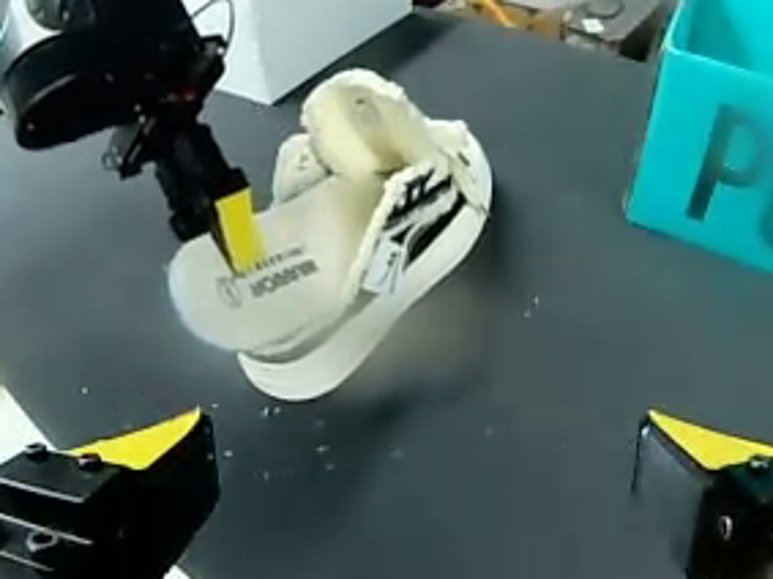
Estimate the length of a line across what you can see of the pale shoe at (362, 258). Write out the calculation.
True size ≈ 11.7 cm
Edges: (274, 183), (413, 301)
Apparent size = sqrt((413 - 274)^2 + (301 - 183)^2) = 182 px
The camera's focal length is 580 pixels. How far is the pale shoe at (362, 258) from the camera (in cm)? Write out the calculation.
Distance from the camera = focal length * true size / apparent size = 580 * 11.7 / 182 = 37.3 cm
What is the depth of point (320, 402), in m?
0.336
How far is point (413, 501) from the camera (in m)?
0.290
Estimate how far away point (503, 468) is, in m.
0.303
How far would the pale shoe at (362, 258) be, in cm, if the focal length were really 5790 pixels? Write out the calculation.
Distance from the camera = focal length * true size / apparent size = 5790 * 11.7 / 182 = 372.2 cm
